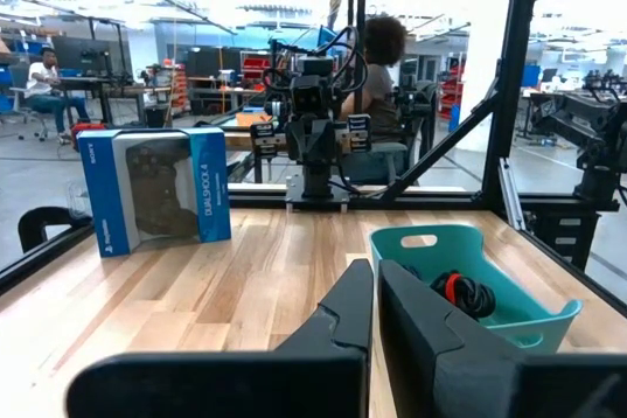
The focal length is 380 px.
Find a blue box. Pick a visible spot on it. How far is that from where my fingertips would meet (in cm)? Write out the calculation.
Where the fingertips would meet: at (384, 279), depth: about 11.0 cm
Blue box: at (155, 169), depth: about 52.7 cm
Forward = object depth - fingertip depth = 52.7 - 11.0 = 41.7 cm
Right of the fingertips: about -28.1 cm
Down from the fingertips: about -7.9 cm
Total distance = sqrt(forward^2 + right^2 + down^2) = sqrt(41.7^2 + (-28.1)^2 + (-7.9)^2) = 50.9 cm
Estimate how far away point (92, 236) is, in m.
0.58
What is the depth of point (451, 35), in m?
4.31
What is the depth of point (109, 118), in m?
4.33
